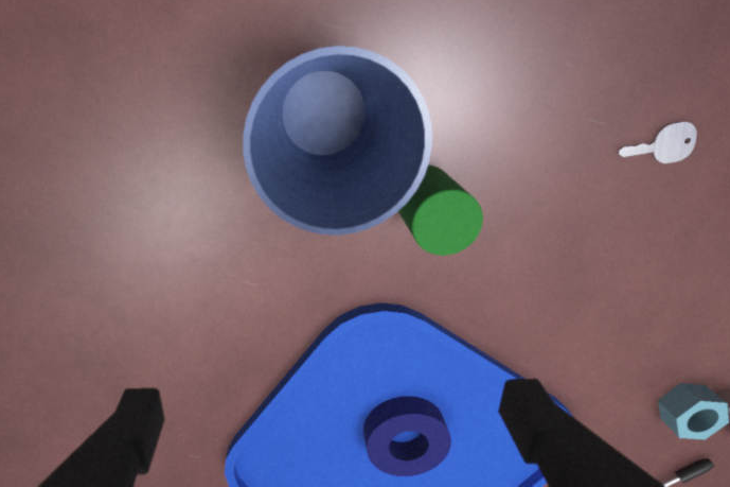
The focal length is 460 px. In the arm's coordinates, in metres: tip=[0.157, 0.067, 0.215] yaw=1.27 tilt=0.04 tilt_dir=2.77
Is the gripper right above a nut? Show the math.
Nut: pixel (688, 404)
Where the gripper would land: (310, 203)
Offset right in the image ≈ 0.297 m
Offset up in the image ≈ -0.168 m
Image right, in the arm's axes = (cos(yaw), sin(yaw)) = (cos(1.27), sin(1.27)) = (0.296, 0.955)
Image up, in the arm's axes = (-sin(yaw), cos(yaw)) = (-0.955, 0.296)
Move = offset right × image right + offset up × image up = 0.297 × (0.296, 0.955) + (-0.168) × (-0.955, 0.296) = (0.248, 0.234) m
Target = tip + move = (0.157, 0.067) + (0.248, 0.234) = (0.405, 0.301) m
Length of the move = √(0.248² + 0.234²) = 0.341 m
Lined up (within 0.02 m)? 0.341 ≥ 0.02, so no
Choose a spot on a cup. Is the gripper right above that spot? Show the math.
Cup: pixel (337, 140)
Where the gripper would land: (310, 203)
Offset right in the image ≈ 0.017 m
Offset up in the image ≈ 0.043 m
Image right, in the arm's axes = (cos(yaw), sin(yaw)) = (cos(1.27), sin(1.27)) = (0.296, 0.955)
Image up, in the arm's axes = (-sin(yaw), cos(yaw)) = (-0.955, 0.296)
Move = offset right × image right + offset up × image up = 0.017 × (0.296, 0.955) + 0.043 × (-0.955, 0.296) = (-0.036, 0.029) m
Target = tip + move = (0.157, 0.067) + (-0.036, 0.029) = (0.121, 0.096) m
Length of the move = √((-0.036)² + 0.029²) = 0.046 m
Lined up (within 0.02 m)? 0.046 ≥ 0.02, so no
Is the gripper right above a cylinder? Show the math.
Cylinder: pixel (442, 214)
Where the gripper would land: (310, 203)
Offset right in the image ≈ 0.072 m
Offset up in the image ≈ 0.012 m (measured in the arm's xy plane; from this camera angle, the point appears below the landing spot)
Image right, in the arm's axes = (cos(yaw), sin(yaw)) = (cos(1.27), sin(1.27)) = (0.296, 0.955)
Image up, in the arm's axes = (-sin(yaw), cos(yaw)) = (-0.955, 0.296)
Move = offset right × image right + offset up × image up = 0.072 × (0.296, 0.955) + 0.012 × (-0.955, 0.296) = (0.010, 0.072) m
Target = tip + move = (0.157, 0.067) + (0.010, 0.072) = (0.167, 0.139) m
Length of the move = √(0.010² + 0.072²) = 0.073 m
Lined up (within 0.02 m)? 0.073 ≥ 0.02, so no
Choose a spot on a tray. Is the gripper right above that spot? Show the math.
Tray: pixel (369, 375)
Where the gripper would land: (310, 203)
Offset right in the image ≈ 0.045 m
Offset up in the image ≈ -0.142 m
Image right, in the arm's axes = (cos(yaw), sin(yaw)) = (cos(1.27), sin(1.27)) = (0.296, 0.955)
Image up, in the arm's axes = (-sin(yaw), cos(yaw)) = (-0.955, 0.296)
Move = offset right × image right + offset up × image up = 0.045 × (0.296, 0.955) + (-0.142) × (-0.955, 0.296) = (0.149, 0.001) m
Target = tip + move = (0.157, 0.067) + (0.149, 0.001) = (0.306, 0.068) m
Length of the move = √(0.149² + 0.001²) = 0.149 m
Lined up (within 0.02 m)? 0.149 ≥ 0.02, so no
